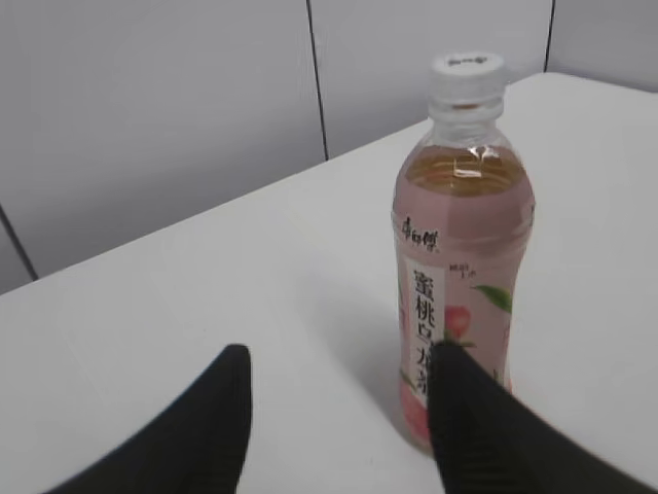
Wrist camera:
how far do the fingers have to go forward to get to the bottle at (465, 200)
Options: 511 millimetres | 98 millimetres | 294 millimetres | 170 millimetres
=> 98 millimetres
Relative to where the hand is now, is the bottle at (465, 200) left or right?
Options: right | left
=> right
